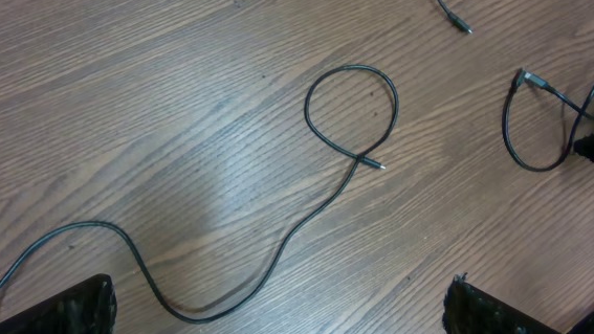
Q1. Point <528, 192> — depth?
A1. 48.1cm

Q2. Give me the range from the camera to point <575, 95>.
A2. 51.3cm

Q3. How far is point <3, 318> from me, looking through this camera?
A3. 31.6cm

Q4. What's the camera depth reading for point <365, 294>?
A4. 41.1cm

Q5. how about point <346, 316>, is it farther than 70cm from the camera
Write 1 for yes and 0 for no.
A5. 0

